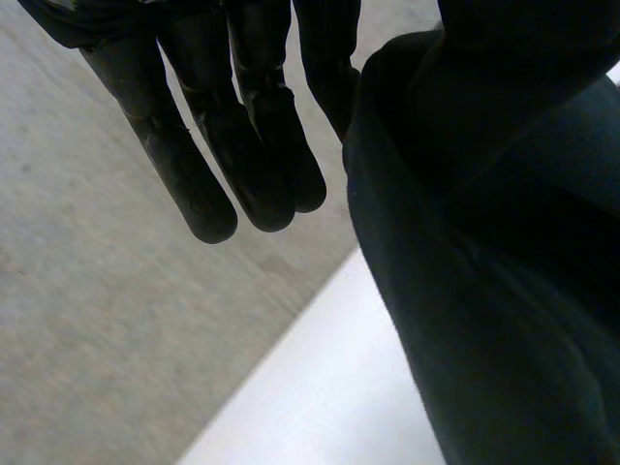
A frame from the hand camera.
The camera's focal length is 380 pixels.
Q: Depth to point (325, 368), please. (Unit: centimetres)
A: 48.6 cm
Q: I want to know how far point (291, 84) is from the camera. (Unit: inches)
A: 30.1 in
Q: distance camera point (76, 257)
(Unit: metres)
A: 0.588 m
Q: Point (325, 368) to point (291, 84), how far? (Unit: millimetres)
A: 554 mm
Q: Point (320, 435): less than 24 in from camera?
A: yes
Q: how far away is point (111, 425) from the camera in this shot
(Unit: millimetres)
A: 581 mm
